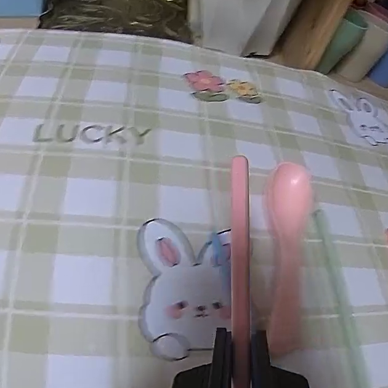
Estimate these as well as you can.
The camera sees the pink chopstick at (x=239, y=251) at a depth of 143 mm.
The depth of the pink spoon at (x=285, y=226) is 261 mm.
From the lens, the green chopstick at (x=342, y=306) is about 242 mm away.
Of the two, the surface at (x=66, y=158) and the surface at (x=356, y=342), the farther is the surface at (x=66, y=158).
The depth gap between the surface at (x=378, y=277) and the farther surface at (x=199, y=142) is 48 mm.
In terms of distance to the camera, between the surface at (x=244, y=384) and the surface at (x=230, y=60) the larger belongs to the surface at (x=230, y=60).
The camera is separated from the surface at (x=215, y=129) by 330 mm.
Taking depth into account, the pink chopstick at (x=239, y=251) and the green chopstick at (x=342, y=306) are 142 mm apart.
